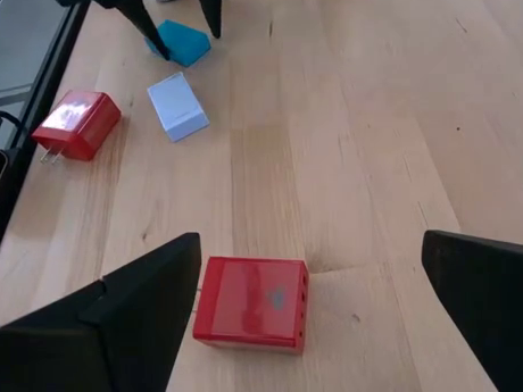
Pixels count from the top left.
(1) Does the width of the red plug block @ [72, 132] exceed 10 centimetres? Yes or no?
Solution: no
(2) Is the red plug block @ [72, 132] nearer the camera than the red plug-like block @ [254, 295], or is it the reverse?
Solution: the red plug-like block
